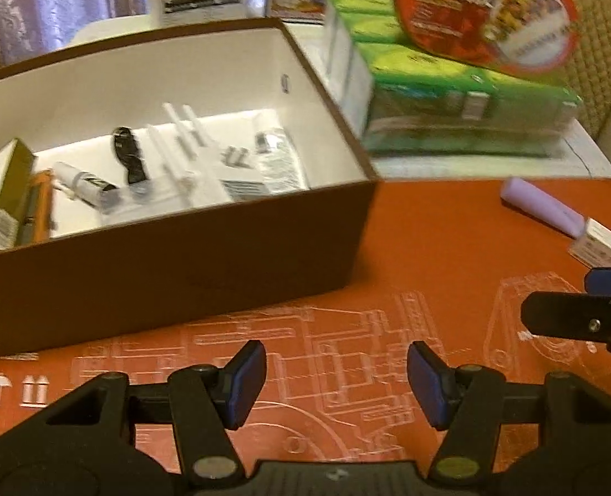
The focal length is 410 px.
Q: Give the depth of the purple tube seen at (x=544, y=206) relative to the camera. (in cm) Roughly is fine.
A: 38 cm
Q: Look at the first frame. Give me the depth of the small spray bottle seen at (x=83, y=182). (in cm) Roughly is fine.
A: 34 cm
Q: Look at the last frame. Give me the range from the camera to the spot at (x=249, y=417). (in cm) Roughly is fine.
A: 26 cm
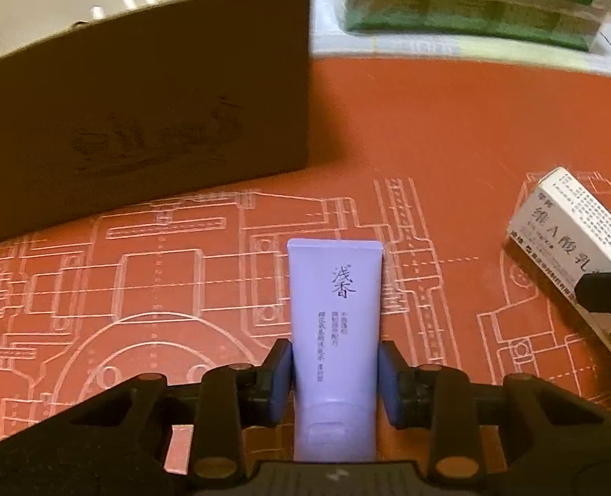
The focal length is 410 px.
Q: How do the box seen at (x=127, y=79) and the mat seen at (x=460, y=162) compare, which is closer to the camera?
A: the box
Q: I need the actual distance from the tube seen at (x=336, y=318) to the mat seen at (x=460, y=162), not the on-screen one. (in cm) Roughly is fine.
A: 15 cm
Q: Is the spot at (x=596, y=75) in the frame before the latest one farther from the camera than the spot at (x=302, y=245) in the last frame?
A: yes
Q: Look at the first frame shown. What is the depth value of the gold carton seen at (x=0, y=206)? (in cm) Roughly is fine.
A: 28 cm
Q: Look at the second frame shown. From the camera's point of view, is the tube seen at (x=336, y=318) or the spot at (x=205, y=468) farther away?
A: the tube seen at (x=336, y=318)
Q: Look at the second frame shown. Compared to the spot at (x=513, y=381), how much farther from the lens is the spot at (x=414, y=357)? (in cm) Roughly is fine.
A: 10 cm
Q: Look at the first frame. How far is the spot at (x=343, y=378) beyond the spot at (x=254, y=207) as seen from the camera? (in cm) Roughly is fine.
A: 6 cm
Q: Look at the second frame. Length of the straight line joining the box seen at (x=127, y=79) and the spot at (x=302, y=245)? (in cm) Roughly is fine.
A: 11 cm
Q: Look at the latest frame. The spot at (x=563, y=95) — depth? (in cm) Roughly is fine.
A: 29 cm
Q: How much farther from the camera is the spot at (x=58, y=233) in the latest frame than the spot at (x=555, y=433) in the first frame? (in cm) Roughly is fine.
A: 16 cm
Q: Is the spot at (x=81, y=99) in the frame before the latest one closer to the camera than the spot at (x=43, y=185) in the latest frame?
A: no
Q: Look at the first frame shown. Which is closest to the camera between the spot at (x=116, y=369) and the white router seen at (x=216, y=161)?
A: the spot at (x=116, y=369)
